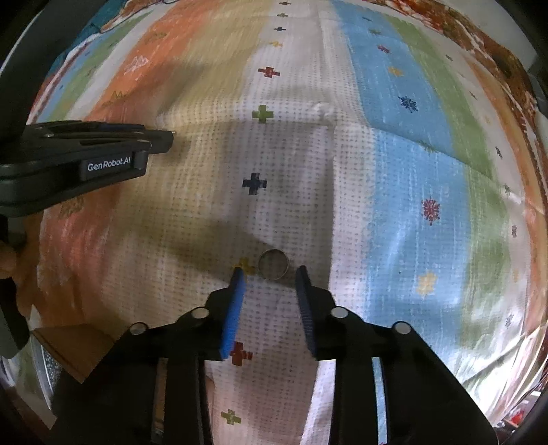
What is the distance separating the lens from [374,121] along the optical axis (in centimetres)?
14.7

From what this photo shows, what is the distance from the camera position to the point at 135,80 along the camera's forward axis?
0.168 m

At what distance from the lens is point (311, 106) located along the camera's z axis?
14.2 cm

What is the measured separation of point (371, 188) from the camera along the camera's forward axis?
0.442ft

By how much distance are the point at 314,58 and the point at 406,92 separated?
0.104 metres

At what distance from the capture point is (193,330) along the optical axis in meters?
0.067

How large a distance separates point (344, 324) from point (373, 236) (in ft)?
0.254

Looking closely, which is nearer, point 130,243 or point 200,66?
point 130,243

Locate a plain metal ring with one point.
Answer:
(273,269)

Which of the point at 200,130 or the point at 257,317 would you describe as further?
the point at 200,130

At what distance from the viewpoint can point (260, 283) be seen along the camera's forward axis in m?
0.125

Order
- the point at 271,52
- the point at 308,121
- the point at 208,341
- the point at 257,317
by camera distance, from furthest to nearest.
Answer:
1. the point at 271,52
2. the point at 308,121
3. the point at 257,317
4. the point at 208,341

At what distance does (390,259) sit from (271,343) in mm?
96

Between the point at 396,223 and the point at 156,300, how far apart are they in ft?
0.586

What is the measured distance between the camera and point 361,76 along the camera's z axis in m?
0.160

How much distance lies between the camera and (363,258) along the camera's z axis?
0.420 feet

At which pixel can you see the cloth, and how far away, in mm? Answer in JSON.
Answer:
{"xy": [291, 154], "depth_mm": 139}

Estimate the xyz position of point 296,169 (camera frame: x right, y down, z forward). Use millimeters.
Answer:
(15, -36, 138)

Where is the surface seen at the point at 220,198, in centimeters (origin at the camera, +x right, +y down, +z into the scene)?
(-3.5, -1.7, 13.7)
